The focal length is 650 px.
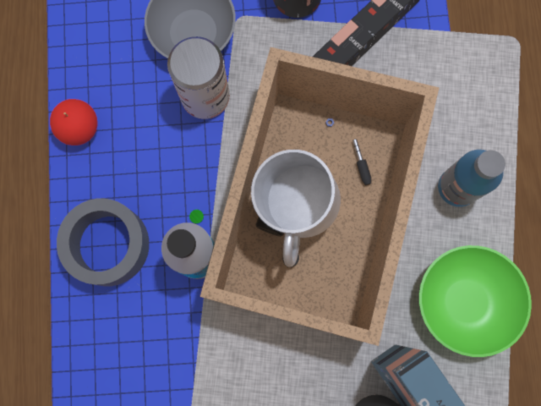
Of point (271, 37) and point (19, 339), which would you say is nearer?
point (271, 37)

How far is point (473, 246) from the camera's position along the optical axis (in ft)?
2.646

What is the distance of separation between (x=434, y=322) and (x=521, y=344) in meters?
0.797

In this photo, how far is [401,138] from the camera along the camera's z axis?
86.8 cm

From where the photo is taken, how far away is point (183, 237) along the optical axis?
2.271 feet

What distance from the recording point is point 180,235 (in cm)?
69.3

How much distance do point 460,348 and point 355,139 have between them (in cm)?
29.0

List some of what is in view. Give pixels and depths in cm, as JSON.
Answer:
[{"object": "bottle", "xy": [472, 177], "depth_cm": 75.2}, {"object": "bowl", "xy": [475, 301], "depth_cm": 83.0}]

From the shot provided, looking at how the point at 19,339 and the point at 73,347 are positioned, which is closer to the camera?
the point at 73,347

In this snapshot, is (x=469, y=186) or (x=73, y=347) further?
(x=73, y=347)

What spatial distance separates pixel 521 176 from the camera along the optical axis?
5.148 ft

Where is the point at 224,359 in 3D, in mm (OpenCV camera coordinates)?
(-58, 196, 822)

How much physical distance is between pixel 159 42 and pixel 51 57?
0.513 ft

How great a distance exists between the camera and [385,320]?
0.830 m

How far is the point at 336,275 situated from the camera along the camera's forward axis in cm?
83.7

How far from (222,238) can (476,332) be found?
1.125ft

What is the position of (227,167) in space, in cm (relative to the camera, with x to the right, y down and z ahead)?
(-5.7, -4.6, 86.5)

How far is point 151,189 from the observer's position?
86.3 cm
